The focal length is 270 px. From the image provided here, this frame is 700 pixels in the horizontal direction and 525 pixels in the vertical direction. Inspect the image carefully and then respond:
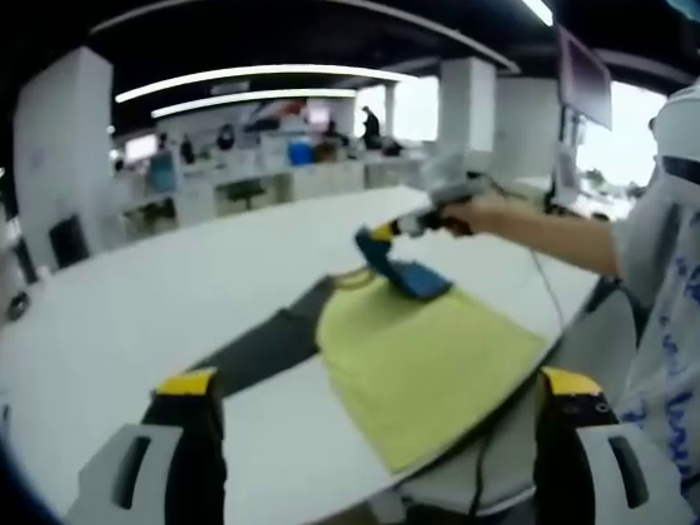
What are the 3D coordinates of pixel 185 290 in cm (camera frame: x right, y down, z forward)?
(-43.4, 7.1, 60.4)

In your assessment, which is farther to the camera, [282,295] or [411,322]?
[282,295]

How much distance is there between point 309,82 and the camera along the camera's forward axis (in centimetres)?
558.5

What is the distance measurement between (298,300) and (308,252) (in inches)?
9.45

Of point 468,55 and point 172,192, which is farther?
point 468,55

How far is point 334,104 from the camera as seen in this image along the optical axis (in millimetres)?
6030

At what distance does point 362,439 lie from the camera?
0.945 feet

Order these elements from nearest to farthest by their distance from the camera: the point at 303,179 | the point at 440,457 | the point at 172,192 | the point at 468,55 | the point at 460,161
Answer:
the point at 440,457
the point at 460,161
the point at 172,192
the point at 303,179
the point at 468,55

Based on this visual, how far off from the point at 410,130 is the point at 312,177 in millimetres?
4089

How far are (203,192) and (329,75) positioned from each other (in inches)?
211.32

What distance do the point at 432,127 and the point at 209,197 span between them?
473.4cm

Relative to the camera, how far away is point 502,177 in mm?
4608

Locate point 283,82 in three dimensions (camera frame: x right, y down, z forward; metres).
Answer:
(-1.766, -4.443, 5.389)

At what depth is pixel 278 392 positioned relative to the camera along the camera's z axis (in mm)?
357

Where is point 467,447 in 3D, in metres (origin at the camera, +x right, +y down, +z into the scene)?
(0.151, 0.252, 0.269)

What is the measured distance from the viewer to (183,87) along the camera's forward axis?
4.235 m

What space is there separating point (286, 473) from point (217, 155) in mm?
6283

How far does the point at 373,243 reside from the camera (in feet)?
1.537

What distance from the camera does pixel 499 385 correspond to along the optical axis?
33.4cm

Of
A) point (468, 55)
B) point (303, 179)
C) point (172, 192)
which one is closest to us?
point (172, 192)

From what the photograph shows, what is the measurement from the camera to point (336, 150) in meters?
2.668

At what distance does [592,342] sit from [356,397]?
418 mm

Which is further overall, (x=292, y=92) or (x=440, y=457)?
(x=292, y=92)
